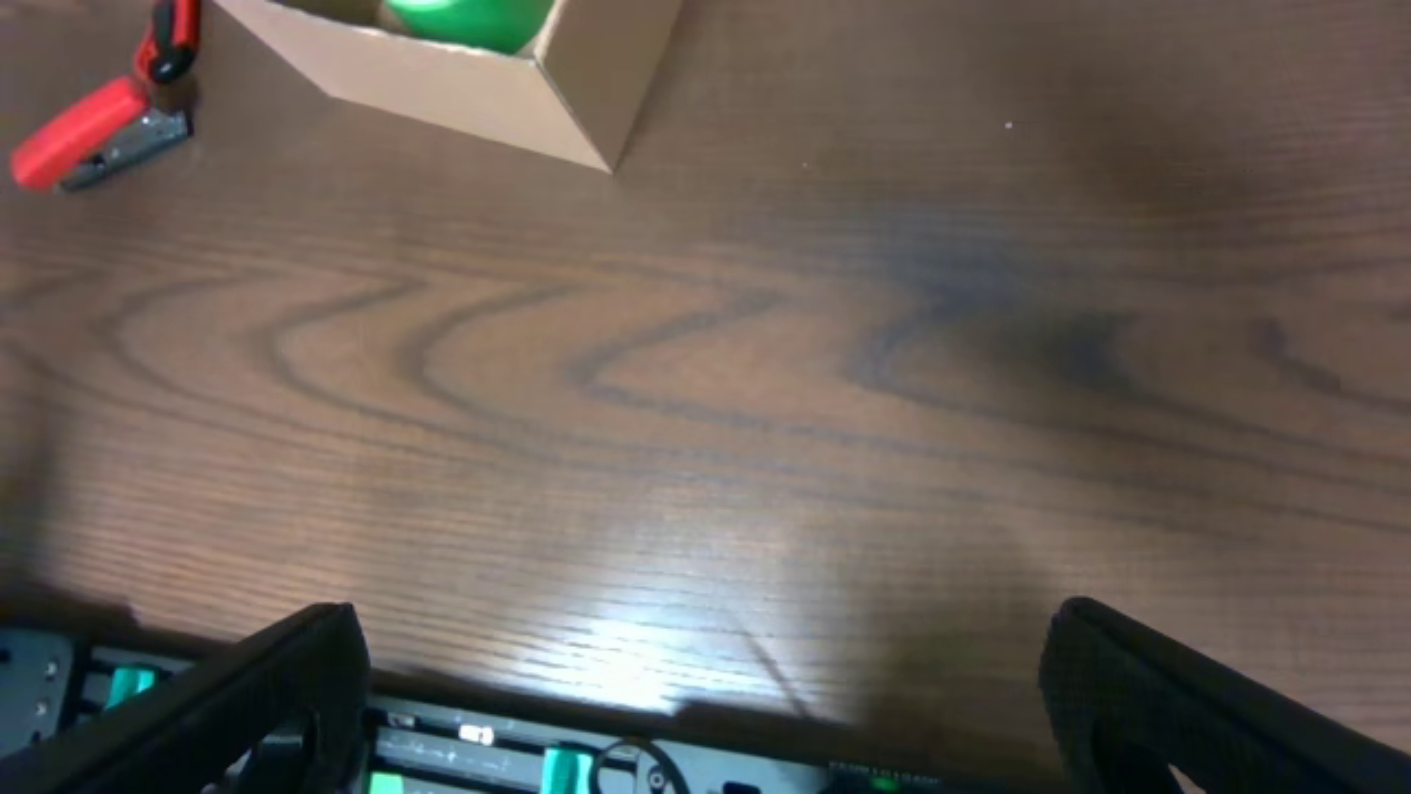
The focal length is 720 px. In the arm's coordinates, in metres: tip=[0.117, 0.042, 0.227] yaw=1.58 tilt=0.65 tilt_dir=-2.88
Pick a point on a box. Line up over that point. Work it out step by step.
Box: pixel (545, 100)
Where the gripper would land: (799, 572)
Error right in the image ≈ -0.100 m
Error up in the image ≈ 0.198 m
Image right, in the arm's axes = (cos(yaw), sin(yaw)) = (cos(1.58), sin(1.58)) = (-0.009, 1.000)
Image up, in the arm's axes = (-sin(yaw), cos(yaw)) = (-1.000, -0.009)
Move = error right × image right + error up × image up = -0.100 × (-0.009, 1.000) + 0.198 × (-1.000, -0.009) = (-0.197, -0.102) m
New position = tip + move = (0.117, 0.042) + (-0.197, -0.102) = (-0.080, -0.060) m
Distance to move = √((-0.197)² + (-0.102)²) = 0.222 m
Lined up before moving (within 0.02 m)? 0.222 ≥ 0.02, so no
